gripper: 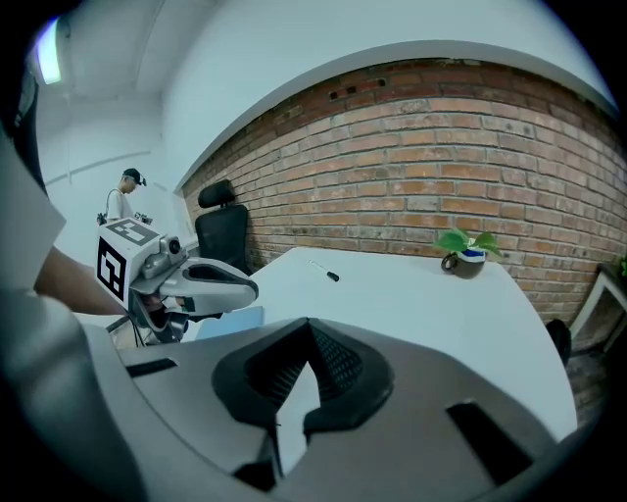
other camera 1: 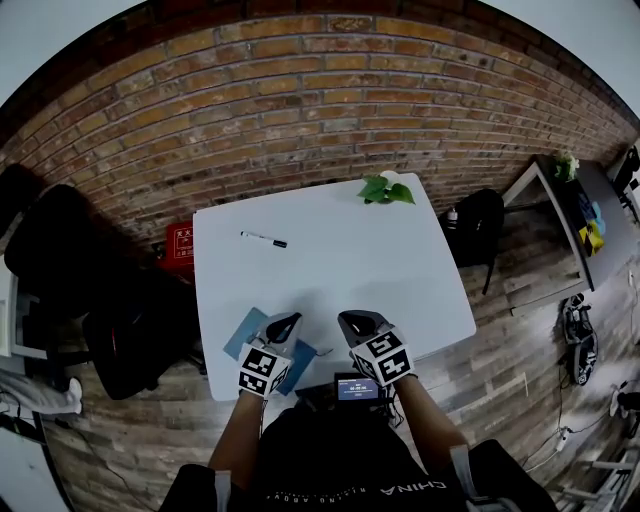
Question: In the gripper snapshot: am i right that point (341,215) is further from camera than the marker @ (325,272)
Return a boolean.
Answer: true

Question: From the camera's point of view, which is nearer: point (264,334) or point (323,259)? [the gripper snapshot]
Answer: point (264,334)

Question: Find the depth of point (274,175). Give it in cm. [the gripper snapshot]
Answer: about 74.6 centimeters

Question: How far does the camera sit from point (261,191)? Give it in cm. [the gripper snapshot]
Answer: about 84.4 centimeters

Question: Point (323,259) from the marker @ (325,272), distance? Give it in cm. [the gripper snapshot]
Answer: about 8.7 centimeters

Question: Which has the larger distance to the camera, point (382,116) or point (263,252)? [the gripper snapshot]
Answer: point (263,252)

